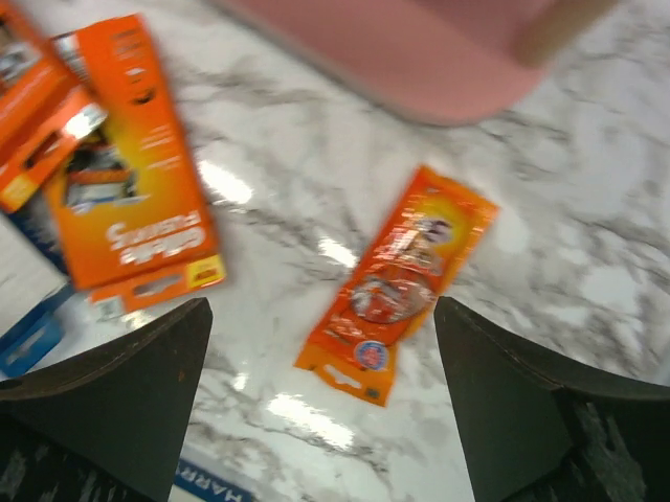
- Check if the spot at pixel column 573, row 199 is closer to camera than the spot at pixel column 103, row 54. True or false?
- False
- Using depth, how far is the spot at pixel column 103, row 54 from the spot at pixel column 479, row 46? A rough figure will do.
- About 27 cm apart.
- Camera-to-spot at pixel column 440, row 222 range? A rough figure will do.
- I'd estimate 31 cm.
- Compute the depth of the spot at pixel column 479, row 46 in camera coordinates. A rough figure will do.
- Looks like 31 cm.
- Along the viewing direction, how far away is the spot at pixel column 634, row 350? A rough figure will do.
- It's about 34 cm away.
